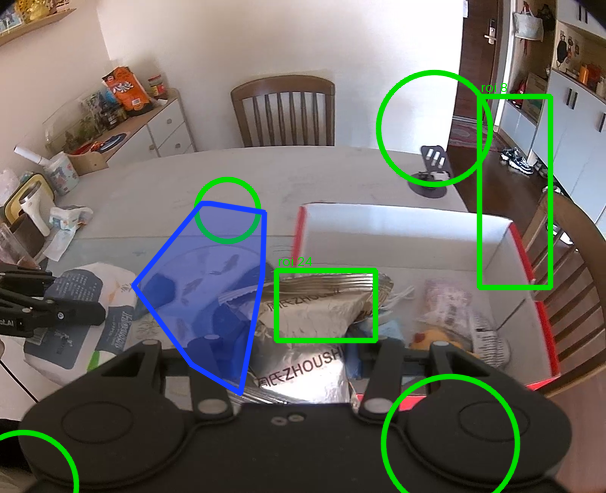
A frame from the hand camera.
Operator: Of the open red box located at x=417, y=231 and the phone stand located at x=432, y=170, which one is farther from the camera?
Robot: The phone stand
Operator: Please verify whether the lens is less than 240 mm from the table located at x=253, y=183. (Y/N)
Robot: N
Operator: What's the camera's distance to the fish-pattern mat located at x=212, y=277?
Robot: 418 mm
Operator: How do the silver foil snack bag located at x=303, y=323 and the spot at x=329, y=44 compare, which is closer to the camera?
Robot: The silver foil snack bag located at x=303, y=323
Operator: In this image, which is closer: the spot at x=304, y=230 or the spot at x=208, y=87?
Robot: The spot at x=304, y=230
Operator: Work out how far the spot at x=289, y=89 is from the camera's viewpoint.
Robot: 1043 mm
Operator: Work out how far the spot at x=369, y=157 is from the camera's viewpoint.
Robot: 586 mm
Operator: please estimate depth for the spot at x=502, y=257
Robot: 310 mm
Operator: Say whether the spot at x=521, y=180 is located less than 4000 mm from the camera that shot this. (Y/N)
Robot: Y
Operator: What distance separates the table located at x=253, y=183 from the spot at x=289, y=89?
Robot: 746 mm
